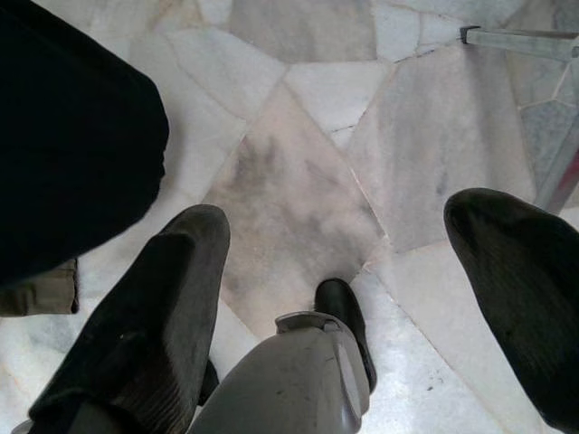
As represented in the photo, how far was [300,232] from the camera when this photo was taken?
25.03 inches

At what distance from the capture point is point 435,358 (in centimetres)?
59.1

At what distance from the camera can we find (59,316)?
0.73 meters

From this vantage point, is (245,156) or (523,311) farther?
(245,156)

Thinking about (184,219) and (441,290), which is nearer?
(184,219)

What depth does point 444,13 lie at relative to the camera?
0.60m

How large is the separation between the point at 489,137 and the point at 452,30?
18.9cm

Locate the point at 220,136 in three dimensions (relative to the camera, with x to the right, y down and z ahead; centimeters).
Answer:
(-13.6, -13.7, 67.2)

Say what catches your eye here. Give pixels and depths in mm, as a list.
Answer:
- rack leg (519, 40): 493 mm

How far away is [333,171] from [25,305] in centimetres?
65.8

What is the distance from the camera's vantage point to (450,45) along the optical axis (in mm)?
603

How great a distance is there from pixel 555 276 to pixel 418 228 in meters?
0.56

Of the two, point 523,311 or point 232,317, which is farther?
point 232,317

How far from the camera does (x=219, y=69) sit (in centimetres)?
67.8

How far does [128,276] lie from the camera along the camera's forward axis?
0.07m

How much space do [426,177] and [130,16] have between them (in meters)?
0.65

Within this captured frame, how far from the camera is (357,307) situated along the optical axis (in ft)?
1.96

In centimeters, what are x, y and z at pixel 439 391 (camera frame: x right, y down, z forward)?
(23.6, 29.4, 59.1)
